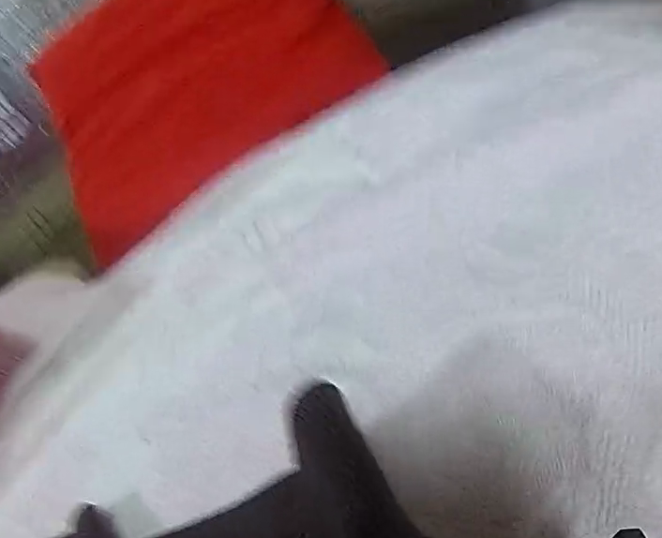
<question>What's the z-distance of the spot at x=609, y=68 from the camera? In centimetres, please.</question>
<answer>34.5 cm</answer>
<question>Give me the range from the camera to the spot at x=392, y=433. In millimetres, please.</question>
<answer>217 mm</answer>
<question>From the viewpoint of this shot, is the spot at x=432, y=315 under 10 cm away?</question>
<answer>no</answer>
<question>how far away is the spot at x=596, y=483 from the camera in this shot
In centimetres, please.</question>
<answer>15.6 cm</answer>
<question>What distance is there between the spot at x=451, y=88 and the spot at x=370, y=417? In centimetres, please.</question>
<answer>30.5 cm</answer>
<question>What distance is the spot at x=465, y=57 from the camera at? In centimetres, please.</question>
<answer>48.1 cm</answer>
